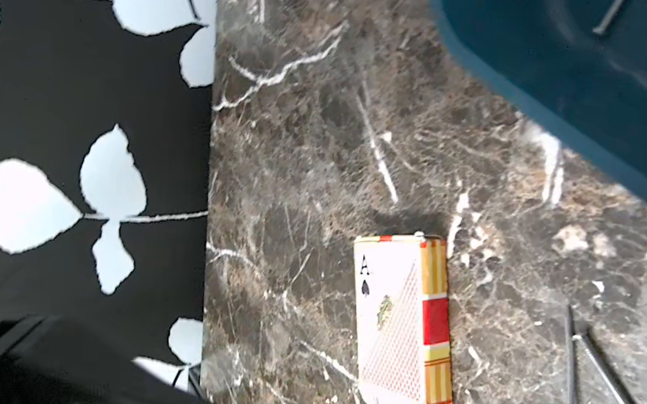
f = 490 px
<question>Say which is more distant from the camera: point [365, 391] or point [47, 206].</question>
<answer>point [47, 206]</answer>
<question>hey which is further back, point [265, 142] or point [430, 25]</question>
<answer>point [265, 142]</answer>
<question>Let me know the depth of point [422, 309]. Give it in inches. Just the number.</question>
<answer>10.7</answer>
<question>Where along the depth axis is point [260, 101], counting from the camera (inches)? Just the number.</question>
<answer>19.7</answer>
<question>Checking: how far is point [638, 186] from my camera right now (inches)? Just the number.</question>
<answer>5.1</answer>
